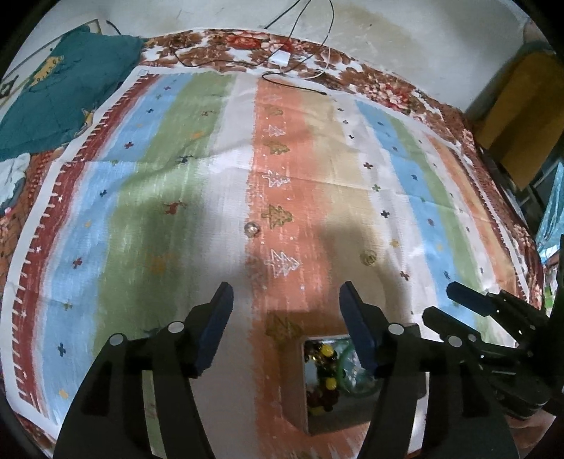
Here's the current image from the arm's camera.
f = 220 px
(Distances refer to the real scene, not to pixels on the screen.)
Q1. Measure the straight-line distance from the spot at (409,142) to the spot at (187,209). No need to be exact.
A1. About 652 mm.

Q2. the white charger further from lens than the spot at (313,396)
(yes/no)
A2. Yes.

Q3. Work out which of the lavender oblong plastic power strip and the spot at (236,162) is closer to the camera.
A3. Lavender oblong plastic power strip not visible.

